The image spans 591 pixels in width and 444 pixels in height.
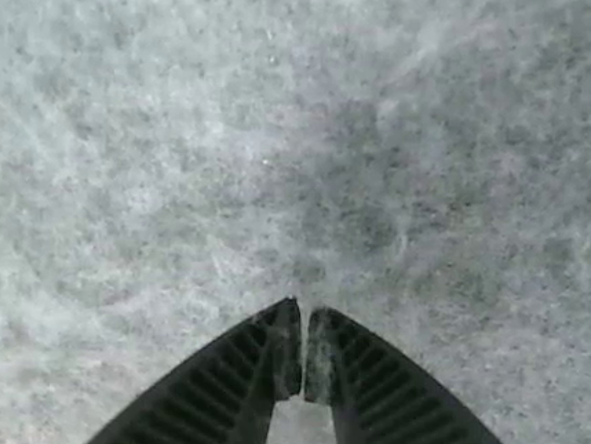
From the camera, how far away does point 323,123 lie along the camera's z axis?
12.0 centimetres

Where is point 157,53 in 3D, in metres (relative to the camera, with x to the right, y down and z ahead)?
(-0.026, -0.032, 0.120)

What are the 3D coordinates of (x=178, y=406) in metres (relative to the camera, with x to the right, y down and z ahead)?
(-0.018, 0.028, 0.097)

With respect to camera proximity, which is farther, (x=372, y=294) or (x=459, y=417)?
(x=372, y=294)

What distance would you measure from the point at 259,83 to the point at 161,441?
66mm

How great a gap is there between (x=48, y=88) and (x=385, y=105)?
6.5 cm

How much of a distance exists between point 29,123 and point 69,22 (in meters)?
0.021

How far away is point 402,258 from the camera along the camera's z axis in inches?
4.92

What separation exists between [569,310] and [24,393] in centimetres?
11.7

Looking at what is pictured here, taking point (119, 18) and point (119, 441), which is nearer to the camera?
point (119, 441)

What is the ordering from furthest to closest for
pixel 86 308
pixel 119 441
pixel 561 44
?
pixel 86 308 → pixel 561 44 → pixel 119 441

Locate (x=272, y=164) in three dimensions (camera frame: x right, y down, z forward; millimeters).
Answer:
(-5, -11, 123)

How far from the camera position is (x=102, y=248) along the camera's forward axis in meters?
0.130

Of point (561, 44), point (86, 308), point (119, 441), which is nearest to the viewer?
point (119, 441)

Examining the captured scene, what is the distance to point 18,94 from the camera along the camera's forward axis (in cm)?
12.4

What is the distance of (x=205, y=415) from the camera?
0.316 feet

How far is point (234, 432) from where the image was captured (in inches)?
3.72

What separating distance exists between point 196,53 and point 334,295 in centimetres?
5.5

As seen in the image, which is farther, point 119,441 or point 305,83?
point 305,83

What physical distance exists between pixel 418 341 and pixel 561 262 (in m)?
0.033

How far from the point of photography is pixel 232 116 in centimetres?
12.2

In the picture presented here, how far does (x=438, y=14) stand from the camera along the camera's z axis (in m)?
0.114

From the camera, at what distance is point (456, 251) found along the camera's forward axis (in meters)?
0.124
